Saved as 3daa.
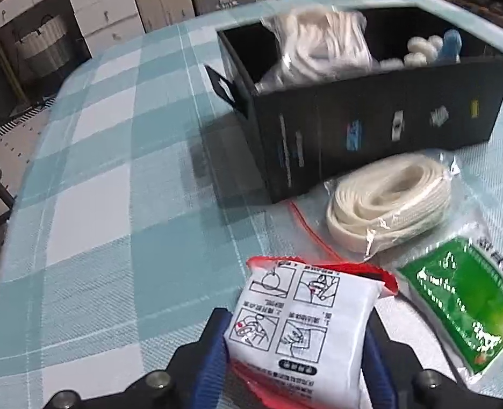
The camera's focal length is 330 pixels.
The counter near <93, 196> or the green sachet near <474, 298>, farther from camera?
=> the counter
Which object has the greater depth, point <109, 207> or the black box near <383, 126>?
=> point <109, 207>
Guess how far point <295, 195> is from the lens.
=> 19.3cm
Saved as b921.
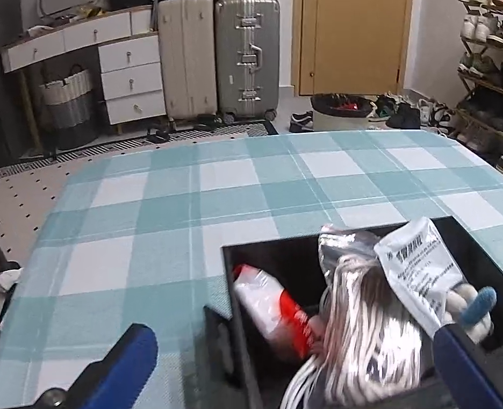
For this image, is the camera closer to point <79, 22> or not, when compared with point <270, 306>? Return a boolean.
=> false
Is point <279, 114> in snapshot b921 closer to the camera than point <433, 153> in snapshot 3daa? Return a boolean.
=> false
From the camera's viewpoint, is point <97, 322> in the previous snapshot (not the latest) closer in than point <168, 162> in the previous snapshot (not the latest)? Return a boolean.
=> true
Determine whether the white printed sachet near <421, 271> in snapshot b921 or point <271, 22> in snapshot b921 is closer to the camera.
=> the white printed sachet near <421, 271> in snapshot b921
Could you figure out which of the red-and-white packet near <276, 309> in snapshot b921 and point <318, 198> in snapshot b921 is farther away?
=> point <318, 198> in snapshot b921
